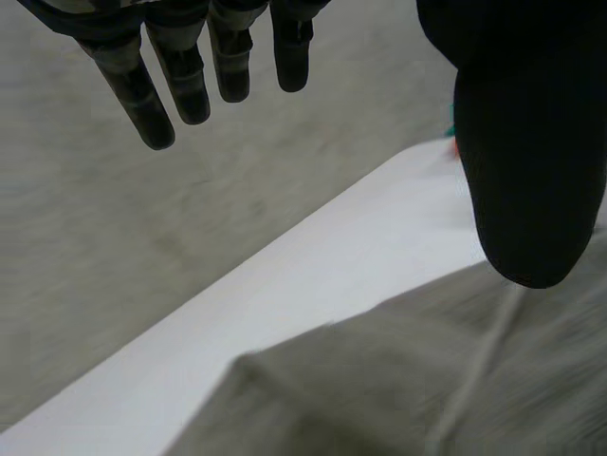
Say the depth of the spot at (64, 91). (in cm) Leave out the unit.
54.9
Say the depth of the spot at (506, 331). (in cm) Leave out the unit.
26.0
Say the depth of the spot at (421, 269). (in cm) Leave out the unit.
38.6
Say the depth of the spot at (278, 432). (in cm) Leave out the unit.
27.1
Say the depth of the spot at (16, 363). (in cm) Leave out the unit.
52.0
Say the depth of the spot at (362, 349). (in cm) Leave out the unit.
31.4
